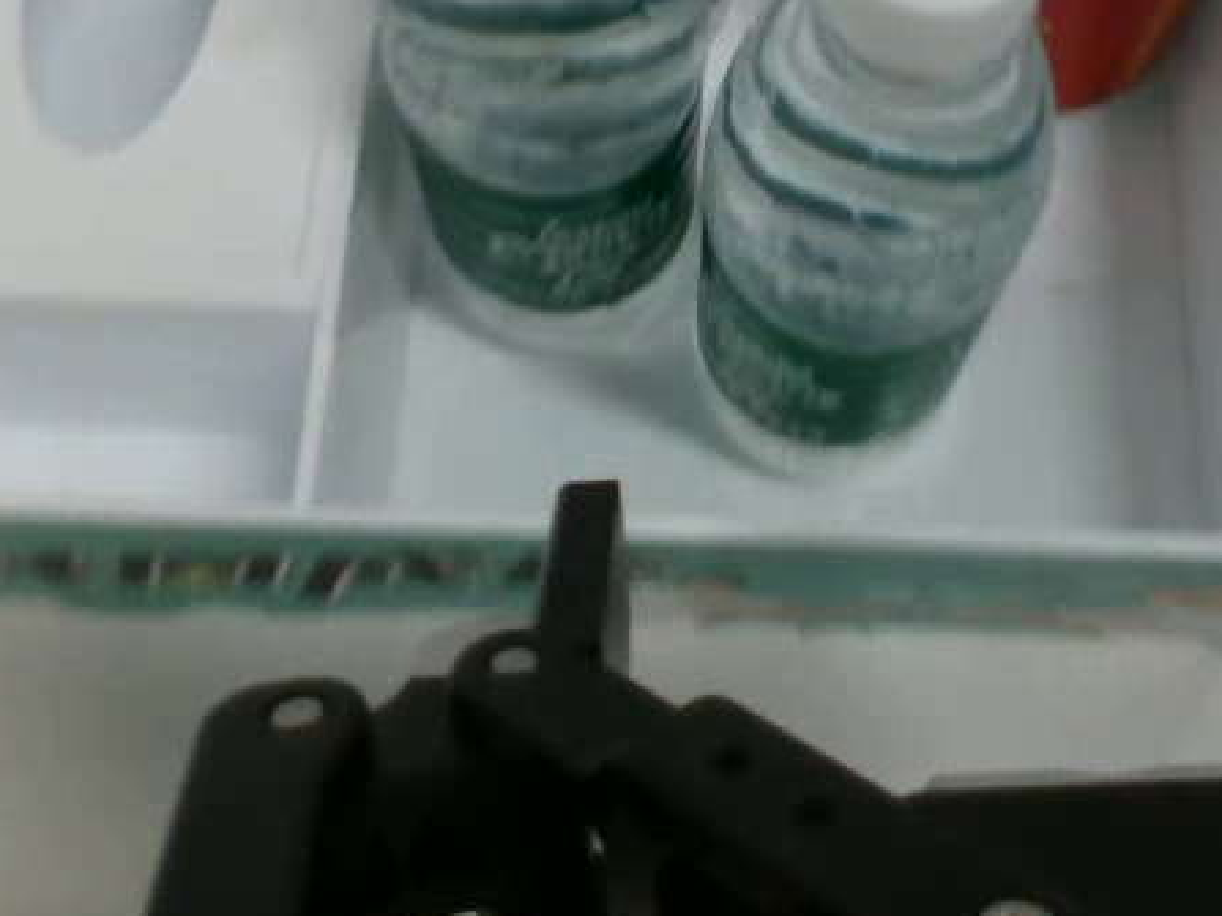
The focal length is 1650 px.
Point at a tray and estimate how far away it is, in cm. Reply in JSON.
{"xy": [124, 397], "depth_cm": 35.5}
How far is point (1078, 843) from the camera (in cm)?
11.3
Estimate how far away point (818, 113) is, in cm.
25.1
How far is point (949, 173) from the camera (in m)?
0.252
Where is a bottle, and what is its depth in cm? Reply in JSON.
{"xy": [876, 159], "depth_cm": 25.1}
